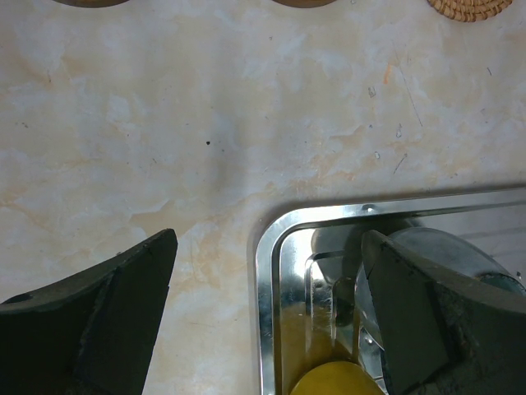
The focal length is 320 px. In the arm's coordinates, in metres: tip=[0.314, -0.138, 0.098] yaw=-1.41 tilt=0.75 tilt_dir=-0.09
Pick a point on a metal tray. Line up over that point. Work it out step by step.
Metal tray: at (307, 253)
Where the gripper would land: (244, 208)
Error right in the picture ≈ 0.049 m
Error up in the picture ≈ -0.038 m
Picture right, in the arm's axes = (cos(yaw), sin(yaw)) = (cos(-1.41), sin(-1.41)) = (0.160, -0.987)
Picture up, in the arm's axes = (-sin(yaw), cos(yaw)) = (0.987, 0.160)
Move = error right * picture right + error up * picture up = 0.049 * (0.160, -0.987) + (-0.038) * (0.987, 0.160) = (-0.030, -0.054) m
Target = tip + move = (0.314, -0.138) + (-0.030, -0.054) = (0.284, -0.192) m
Length of the move = sqrt((-0.030)^2 + (-0.054)^2) = 0.062 m
Lined up before moving (within 0.02 m)? 0.062 >= 0.02, so no
